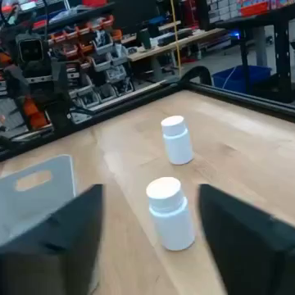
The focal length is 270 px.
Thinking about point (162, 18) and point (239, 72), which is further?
point (162, 18)

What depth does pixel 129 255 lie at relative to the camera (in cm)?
29.2

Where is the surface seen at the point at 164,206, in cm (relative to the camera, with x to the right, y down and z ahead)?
(1.6, 5.6, 25.8)

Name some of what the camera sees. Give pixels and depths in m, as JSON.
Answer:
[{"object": "bottle", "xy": [170, 214], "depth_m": 0.260}]

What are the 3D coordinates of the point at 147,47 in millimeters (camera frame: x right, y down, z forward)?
(-1, -917, 2429)

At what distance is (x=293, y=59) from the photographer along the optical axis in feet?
7.411

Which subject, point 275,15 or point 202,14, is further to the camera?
point 202,14

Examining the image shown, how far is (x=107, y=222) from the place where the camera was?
35.1cm

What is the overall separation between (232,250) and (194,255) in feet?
0.688

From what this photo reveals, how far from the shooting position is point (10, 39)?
52.2cm

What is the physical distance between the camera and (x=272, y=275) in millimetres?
63

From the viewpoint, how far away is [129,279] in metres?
0.265

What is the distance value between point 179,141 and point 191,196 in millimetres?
92

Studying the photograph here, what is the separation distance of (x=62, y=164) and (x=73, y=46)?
2.015 metres

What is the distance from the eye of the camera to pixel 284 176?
34.3 cm

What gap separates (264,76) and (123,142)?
92.60 inches

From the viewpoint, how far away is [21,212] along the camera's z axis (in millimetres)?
392

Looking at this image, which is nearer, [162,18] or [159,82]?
[159,82]
